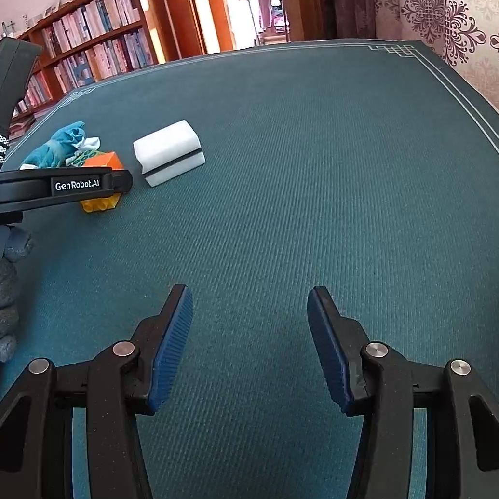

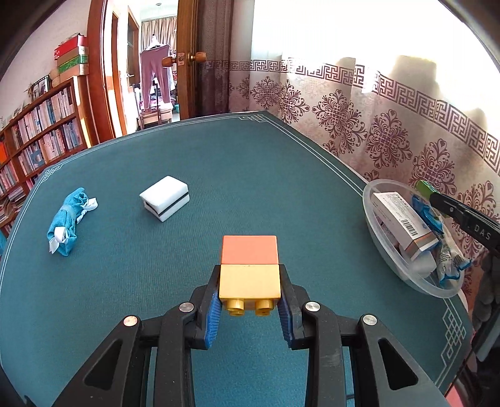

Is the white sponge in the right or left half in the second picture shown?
left
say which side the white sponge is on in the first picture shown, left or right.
left
